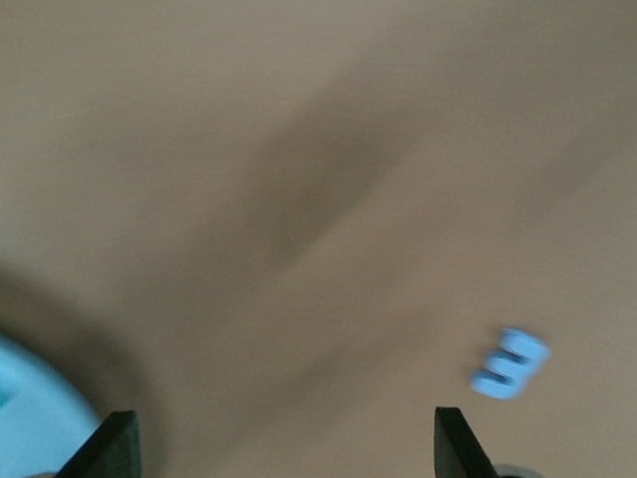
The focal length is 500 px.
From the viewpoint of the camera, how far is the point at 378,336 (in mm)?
241

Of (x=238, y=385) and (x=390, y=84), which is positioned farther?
(x=238, y=385)

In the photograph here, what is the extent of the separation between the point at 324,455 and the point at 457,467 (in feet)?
0.513

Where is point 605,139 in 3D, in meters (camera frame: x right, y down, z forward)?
(0.127, -0.044, 0.218)

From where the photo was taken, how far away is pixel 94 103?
18.8cm

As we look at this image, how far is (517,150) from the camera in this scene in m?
0.215

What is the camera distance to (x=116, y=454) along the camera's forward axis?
0.135 metres

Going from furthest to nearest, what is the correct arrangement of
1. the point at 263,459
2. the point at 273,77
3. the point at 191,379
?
the point at 263,459
the point at 191,379
the point at 273,77

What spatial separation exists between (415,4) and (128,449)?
181 millimetres

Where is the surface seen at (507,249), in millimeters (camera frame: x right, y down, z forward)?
(89, 5, 233)

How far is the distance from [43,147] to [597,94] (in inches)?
8.98

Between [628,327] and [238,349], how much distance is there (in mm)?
201

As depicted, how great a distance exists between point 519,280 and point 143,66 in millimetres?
191

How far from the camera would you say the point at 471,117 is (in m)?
0.207

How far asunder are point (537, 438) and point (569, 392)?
3.3 centimetres

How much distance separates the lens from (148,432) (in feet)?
0.805

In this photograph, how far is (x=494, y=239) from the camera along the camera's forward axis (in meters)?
0.230

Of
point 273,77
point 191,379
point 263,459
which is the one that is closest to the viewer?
point 273,77

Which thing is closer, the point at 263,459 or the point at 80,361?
the point at 80,361

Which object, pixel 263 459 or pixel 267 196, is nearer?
pixel 267 196

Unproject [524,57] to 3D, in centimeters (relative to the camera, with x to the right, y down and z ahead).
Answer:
(8.4, -7.4, 20.1)

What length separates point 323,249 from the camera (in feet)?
0.725

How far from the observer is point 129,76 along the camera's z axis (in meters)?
0.186
